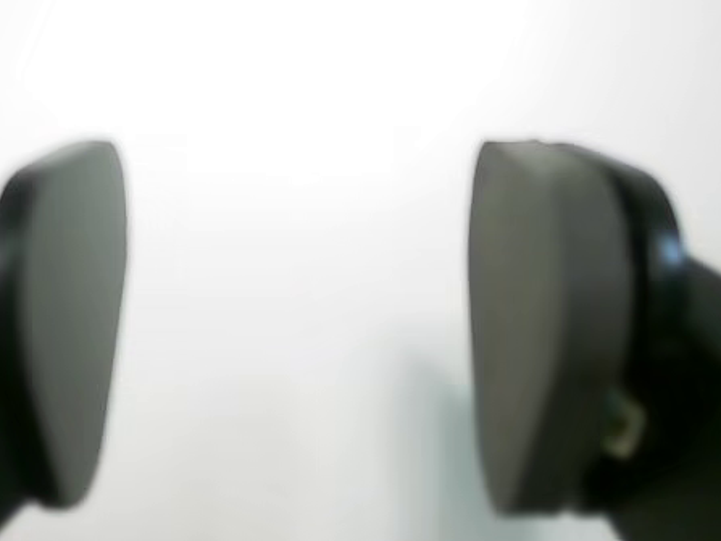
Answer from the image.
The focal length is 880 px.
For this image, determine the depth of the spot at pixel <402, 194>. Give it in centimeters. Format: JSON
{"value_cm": 16.4}

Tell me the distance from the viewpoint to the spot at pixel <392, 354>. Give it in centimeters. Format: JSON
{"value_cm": 16.7}

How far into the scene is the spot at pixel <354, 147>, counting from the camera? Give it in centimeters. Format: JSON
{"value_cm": 16.7}

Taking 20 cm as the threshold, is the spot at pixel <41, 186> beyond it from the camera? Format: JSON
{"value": false}

